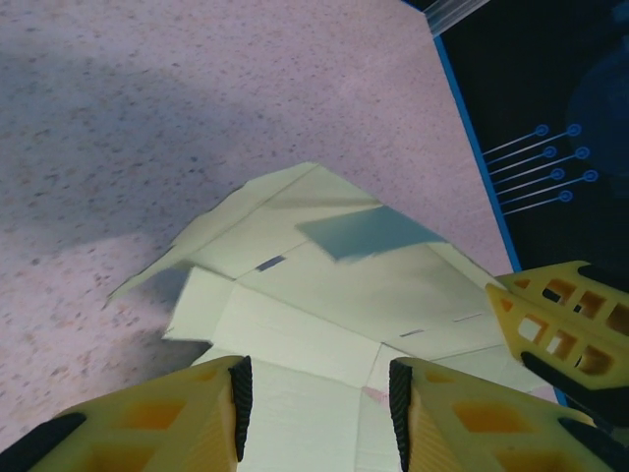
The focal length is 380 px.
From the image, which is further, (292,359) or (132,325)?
(292,359)

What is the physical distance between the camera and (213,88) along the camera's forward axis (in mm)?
280

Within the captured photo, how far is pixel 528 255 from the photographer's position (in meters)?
0.638

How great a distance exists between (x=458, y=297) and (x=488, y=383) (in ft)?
0.494

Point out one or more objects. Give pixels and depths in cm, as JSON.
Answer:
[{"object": "card panel", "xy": [324, 285], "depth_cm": 22.5}]

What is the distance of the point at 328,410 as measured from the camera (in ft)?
0.894

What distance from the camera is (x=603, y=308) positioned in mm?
146

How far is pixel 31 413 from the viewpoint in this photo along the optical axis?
163 mm

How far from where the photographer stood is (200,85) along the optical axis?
0.272m

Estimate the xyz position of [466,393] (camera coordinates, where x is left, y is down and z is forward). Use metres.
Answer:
(-0.028, 0.029, 0.070)

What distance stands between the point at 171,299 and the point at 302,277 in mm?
76

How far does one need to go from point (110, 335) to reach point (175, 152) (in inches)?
4.61

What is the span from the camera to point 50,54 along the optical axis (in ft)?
0.679

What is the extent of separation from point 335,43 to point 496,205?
404mm

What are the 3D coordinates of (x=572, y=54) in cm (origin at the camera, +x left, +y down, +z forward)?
(-38.3, -26.8, 56.1)

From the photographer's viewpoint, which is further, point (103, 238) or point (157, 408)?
point (103, 238)

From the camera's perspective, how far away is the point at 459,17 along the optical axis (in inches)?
25.39

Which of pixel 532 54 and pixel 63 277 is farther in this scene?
pixel 532 54
